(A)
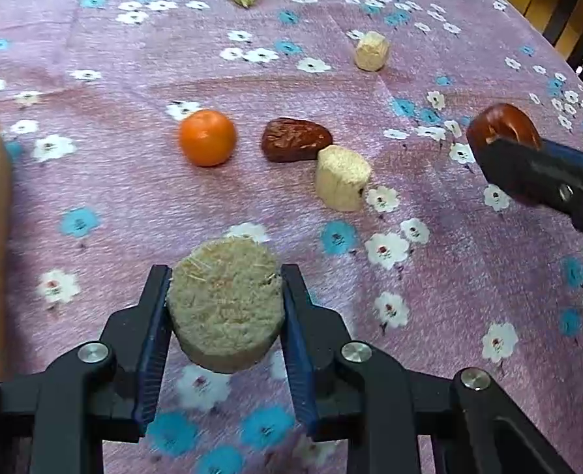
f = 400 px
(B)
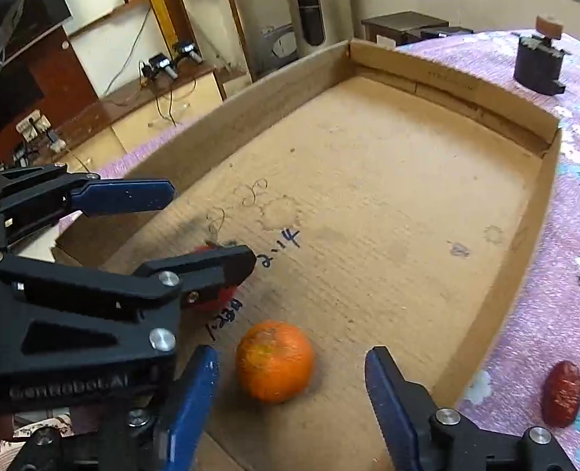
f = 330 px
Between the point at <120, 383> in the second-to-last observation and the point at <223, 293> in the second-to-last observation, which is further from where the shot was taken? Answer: point at <223, 293> in the second-to-last observation
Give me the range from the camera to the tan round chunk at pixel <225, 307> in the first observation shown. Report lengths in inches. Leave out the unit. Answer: 3.9
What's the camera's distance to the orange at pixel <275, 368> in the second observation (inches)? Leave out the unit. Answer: 4.6
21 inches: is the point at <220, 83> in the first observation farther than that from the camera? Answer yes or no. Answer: No
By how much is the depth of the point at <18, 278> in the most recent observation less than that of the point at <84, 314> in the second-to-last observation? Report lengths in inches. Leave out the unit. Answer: 3.9
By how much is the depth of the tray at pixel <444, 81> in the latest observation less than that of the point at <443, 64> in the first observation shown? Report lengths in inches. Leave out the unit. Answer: 4.5
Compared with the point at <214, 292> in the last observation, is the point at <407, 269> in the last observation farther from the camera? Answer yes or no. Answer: Yes
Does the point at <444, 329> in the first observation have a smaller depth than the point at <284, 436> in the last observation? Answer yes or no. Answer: No
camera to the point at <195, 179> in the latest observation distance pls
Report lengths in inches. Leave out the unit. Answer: 8.9
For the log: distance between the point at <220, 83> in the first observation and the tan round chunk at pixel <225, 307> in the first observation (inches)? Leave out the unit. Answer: 8.6
